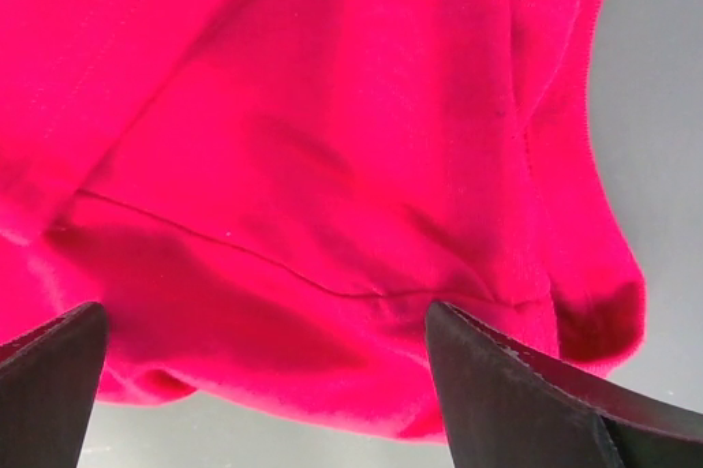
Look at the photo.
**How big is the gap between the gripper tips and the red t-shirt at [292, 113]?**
Estimated at 54mm.

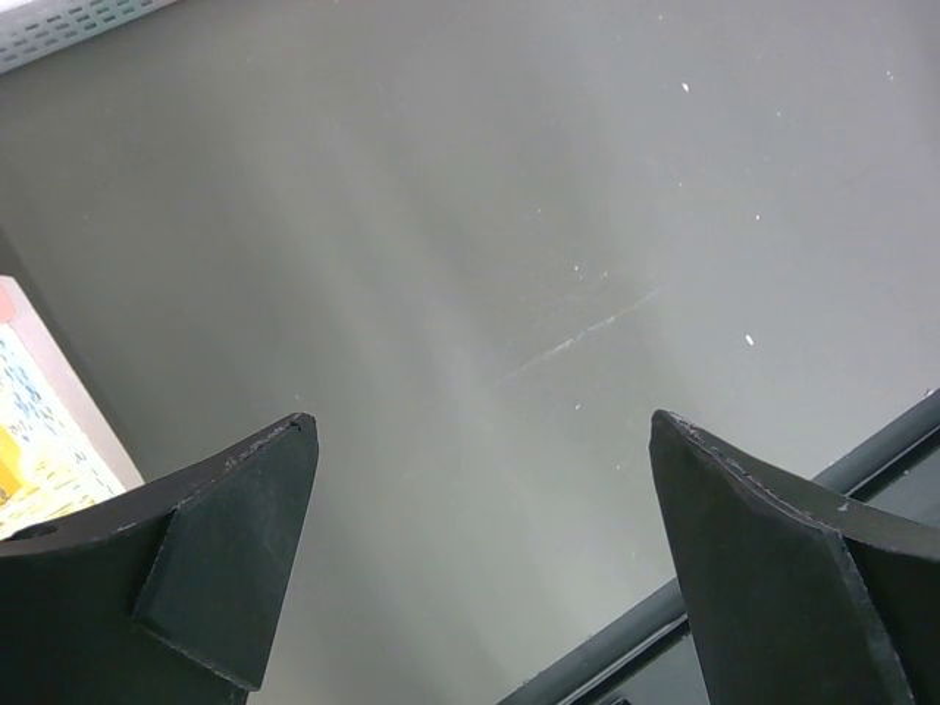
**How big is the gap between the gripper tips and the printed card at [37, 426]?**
Estimated at 246mm.

